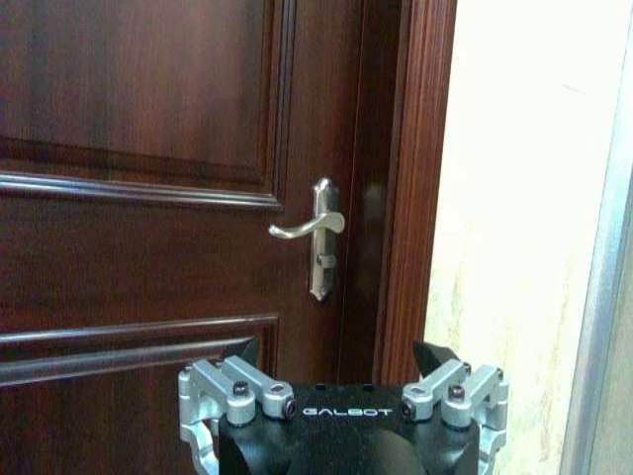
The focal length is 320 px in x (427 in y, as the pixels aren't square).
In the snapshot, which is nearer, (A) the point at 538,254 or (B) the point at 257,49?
(B) the point at 257,49

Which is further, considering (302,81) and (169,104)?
(302,81)

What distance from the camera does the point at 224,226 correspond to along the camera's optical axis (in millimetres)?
467

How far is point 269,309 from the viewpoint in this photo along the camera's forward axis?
20.18 inches

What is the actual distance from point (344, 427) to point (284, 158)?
40.2 cm

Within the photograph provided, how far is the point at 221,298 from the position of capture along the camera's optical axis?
18.86 inches

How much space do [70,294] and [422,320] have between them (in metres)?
0.472

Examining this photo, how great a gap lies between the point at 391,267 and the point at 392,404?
344mm

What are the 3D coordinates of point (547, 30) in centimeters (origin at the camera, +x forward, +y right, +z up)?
(55.4, 39.2, 27.4)

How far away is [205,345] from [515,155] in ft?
1.851

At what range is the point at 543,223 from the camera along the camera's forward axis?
2.012 feet

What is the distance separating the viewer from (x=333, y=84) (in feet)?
1.659

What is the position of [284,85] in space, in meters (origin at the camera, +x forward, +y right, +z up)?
(0.475, -0.052, 0.173)

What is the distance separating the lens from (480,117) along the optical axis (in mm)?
513

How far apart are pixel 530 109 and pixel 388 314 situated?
378 millimetres

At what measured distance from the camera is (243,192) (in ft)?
1.552

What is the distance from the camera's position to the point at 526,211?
58.8 centimetres

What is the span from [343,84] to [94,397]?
0.487m

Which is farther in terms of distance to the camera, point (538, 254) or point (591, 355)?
point (591, 355)

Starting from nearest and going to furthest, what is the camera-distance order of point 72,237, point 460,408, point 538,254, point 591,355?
point 460,408
point 72,237
point 538,254
point 591,355

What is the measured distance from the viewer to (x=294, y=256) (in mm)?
517

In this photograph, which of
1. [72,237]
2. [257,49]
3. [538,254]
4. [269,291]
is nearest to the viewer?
[72,237]

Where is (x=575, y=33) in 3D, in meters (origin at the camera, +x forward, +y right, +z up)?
(0.585, 0.464, 0.285)
